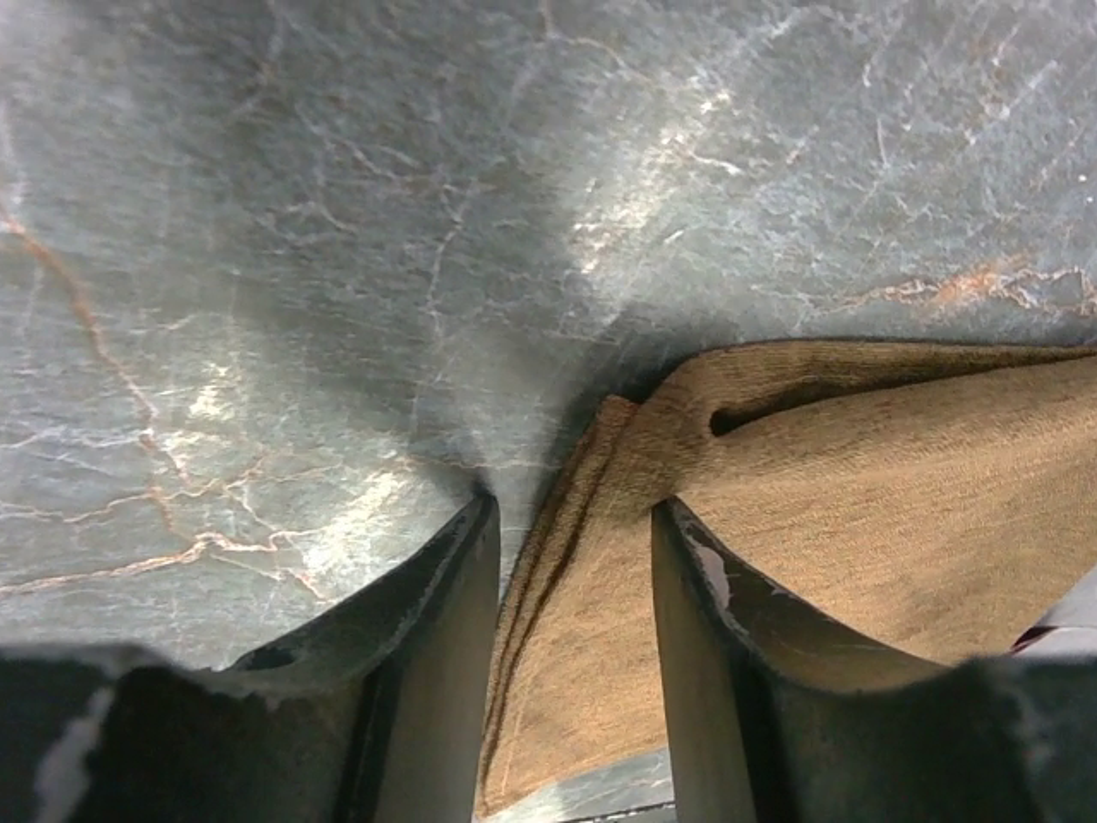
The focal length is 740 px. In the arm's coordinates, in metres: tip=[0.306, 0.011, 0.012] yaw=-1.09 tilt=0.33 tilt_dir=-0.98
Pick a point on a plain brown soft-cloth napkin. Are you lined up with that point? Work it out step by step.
Plain brown soft-cloth napkin: at (919, 475)
Spot straight below the gripper: (570, 504)
Gap right in the picture ≈ 0.090 m
Gap up in the picture ≈ -0.023 m (measured in the arm's xy plane; from this camera angle, the point appears above the landing spot)
Picture right, in the arm's axes = (cos(yaw), sin(yaw)) = (cos(-1.09), sin(-1.09)) = (0.462, -0.887)
Picture up, in the arm's axes = (-sin(yaw), cos(yaw)) = (0.887, 0.462)
Move = gap right × picture right + gap up × picture up = 0.090 × (0.462, -0.887) + (-0.023) × (0.887, 0.462) = (0.021, -0.090) m
New position = tip + move = (0.306, 0.011) + (0.021, -0.090) = (0.327, -0.079) m
Length of the move = √(0.021² + (-0.090)²) = 0.092 m
Lined up (within 0.02 m)? 0.092 ≥ 0.02, so no
